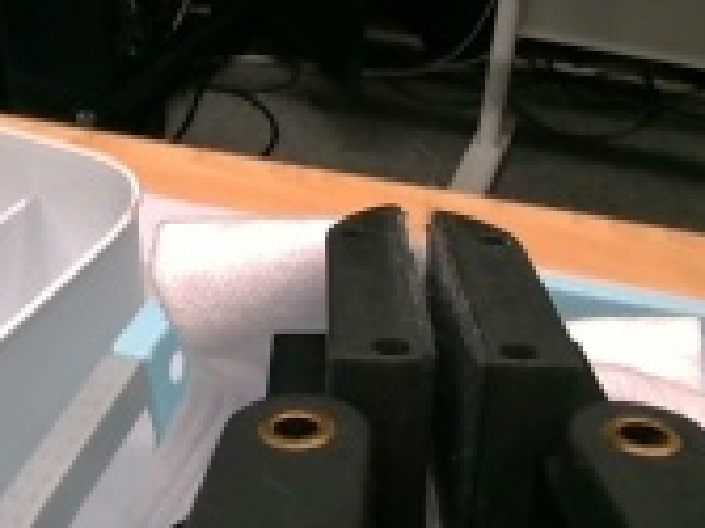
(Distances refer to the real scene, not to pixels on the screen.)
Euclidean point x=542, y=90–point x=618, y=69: 0.17 metres
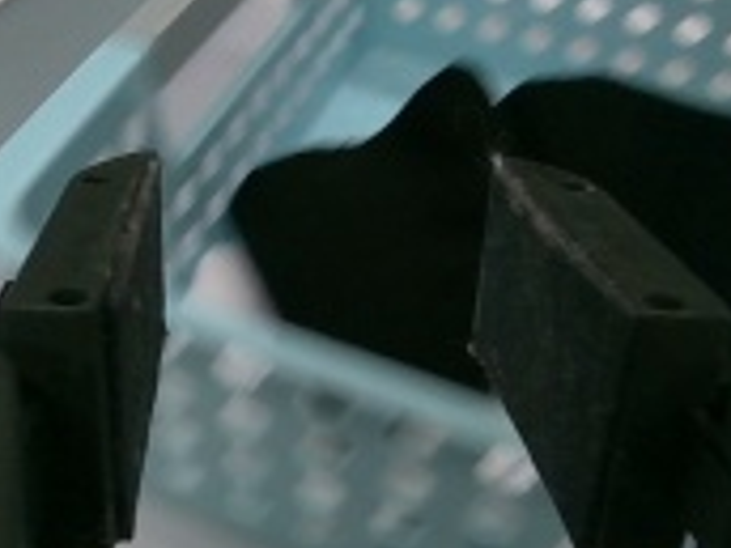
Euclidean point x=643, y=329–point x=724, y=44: 0.24 metres
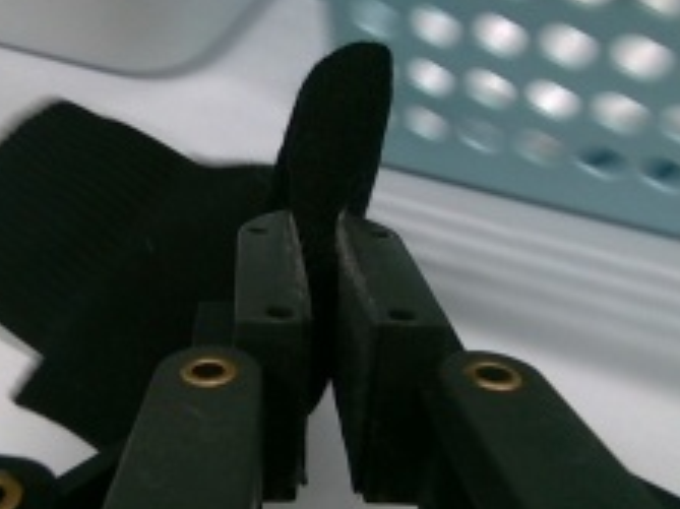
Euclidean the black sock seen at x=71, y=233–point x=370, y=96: 0.10 metres
